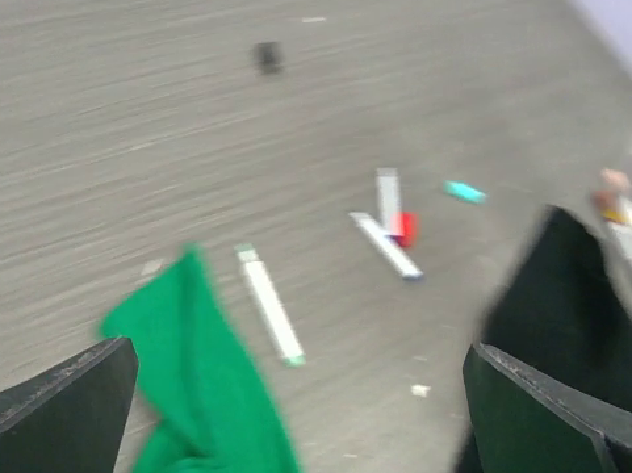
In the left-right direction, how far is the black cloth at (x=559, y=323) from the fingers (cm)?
23.1 centimeters to the right
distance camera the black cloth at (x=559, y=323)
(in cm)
51.1 centimeters
